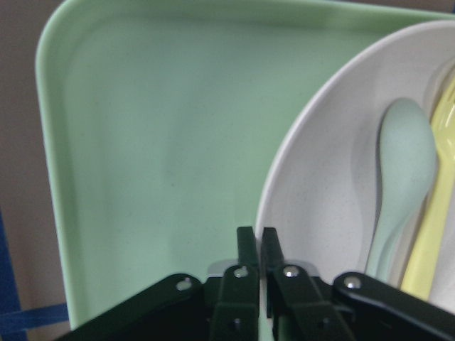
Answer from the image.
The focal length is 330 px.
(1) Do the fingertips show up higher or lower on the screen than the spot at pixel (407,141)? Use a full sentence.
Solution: In the image, the fingertips appear lower than the spot at pixel (407,141).
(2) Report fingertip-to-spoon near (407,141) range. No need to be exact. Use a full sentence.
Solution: The gap from the gripper tips to the spoon near (407,141) is around 10 cm.
